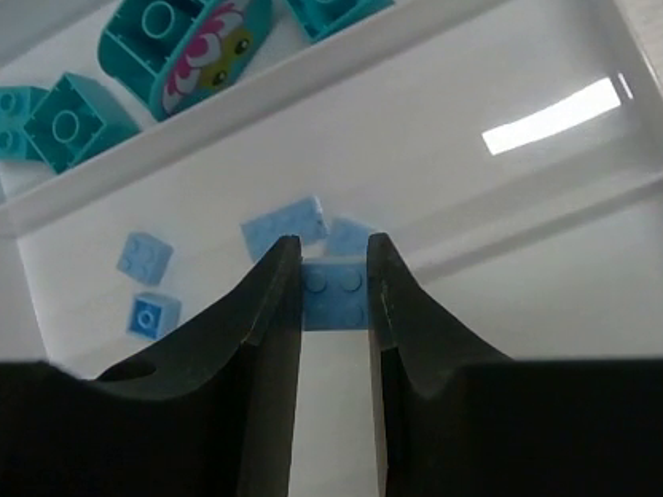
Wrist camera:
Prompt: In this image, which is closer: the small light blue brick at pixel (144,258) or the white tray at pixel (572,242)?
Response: The white tray is closer.

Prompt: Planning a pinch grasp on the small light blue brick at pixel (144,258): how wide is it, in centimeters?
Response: I'd put it at 1.7 centimeters.

